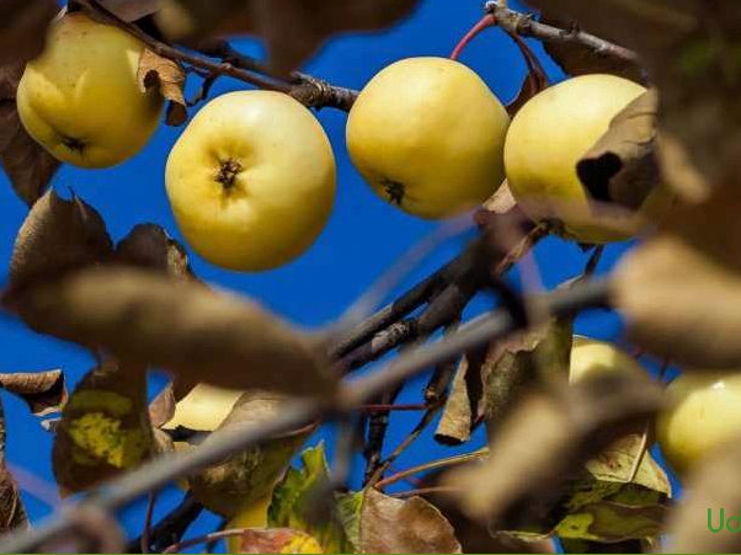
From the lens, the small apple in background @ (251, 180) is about 75 cm away.
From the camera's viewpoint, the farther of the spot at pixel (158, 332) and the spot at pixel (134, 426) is the spot at pixel (134, 426).
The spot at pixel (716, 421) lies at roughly 68 cm from the camera.
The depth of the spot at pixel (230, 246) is 76 cm.
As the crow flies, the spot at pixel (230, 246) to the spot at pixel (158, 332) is 31 cm.
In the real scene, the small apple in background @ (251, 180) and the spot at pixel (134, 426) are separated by 16 cm, point to point.
